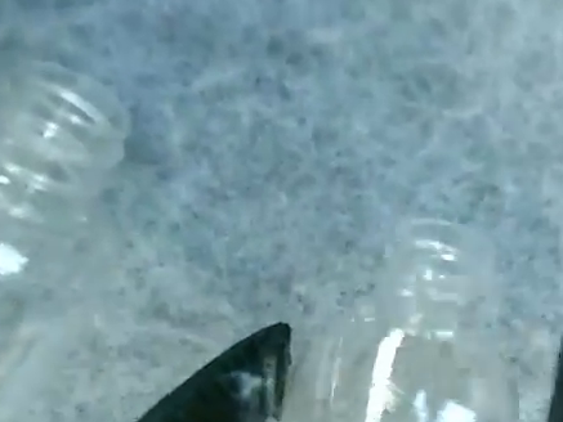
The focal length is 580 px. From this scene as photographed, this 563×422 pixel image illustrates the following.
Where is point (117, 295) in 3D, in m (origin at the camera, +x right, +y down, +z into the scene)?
(-0.035, 0.018, 0.128)

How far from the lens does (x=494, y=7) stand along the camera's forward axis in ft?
0.323

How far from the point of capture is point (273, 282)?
0.123 meters

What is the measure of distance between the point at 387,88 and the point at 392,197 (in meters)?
0.021

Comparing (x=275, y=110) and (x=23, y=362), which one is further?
(x=23, y=362)

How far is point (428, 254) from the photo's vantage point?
0.116m

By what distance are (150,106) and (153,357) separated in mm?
56

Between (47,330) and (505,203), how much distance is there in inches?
4.00

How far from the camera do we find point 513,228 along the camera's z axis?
11.2 centimetres

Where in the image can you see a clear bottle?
[430, 396]

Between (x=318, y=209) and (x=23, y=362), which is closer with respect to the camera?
(x=318, y=209)

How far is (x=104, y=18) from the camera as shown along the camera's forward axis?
0.108m

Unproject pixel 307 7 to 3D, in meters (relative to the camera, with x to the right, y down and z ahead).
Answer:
(0.005, -0.035, 0.103)

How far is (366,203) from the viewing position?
0.114 m

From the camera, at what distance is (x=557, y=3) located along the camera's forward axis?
9.7cm

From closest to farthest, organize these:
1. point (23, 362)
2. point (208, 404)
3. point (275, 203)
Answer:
point (208, 404), point (275, 203), point (23, 362)

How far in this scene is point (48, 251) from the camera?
0.126m

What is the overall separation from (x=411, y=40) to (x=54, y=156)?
0.233ft
